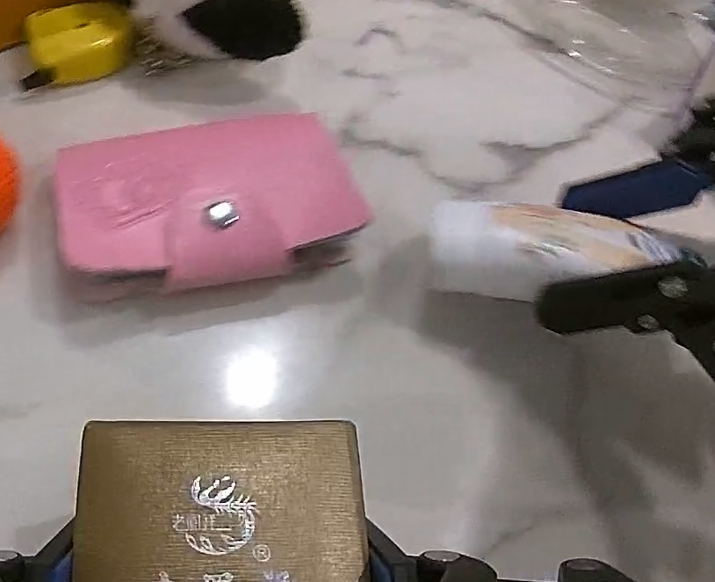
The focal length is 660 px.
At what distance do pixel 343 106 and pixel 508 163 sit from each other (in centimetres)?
7.7

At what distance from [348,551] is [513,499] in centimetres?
9.0

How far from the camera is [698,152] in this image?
0.20 metres

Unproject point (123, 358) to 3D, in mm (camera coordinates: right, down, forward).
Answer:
(-71, 20, 191)

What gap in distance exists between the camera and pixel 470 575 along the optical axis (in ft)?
0.32

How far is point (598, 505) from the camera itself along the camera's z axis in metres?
0.19

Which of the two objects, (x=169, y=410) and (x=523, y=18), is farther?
(x=523, y=18)

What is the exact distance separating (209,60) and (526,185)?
15.8 centimetres

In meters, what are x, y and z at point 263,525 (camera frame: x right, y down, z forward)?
(-0.016, 0.042, 0.113)

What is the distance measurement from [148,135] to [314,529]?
0.17m

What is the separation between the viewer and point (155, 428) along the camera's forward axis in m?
0.12

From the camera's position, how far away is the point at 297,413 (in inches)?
7.51

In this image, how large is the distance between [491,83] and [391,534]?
9.57 inches

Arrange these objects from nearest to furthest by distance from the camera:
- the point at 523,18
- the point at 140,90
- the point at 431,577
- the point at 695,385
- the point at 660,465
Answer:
the point at 431,577
the point at 660,465
the point at 695,385
the point at 140,90
the point at 523,18

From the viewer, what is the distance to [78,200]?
19.9 cm

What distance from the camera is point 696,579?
18.1cm

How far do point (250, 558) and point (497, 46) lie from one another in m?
0.33

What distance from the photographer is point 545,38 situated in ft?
1.25

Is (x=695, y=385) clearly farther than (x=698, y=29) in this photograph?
No

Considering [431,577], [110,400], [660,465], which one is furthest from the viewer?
[660,465]

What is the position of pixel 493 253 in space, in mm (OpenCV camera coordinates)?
(43, -12, 205)

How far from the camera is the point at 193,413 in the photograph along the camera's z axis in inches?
7.25

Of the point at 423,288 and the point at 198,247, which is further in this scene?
the point at 423,288
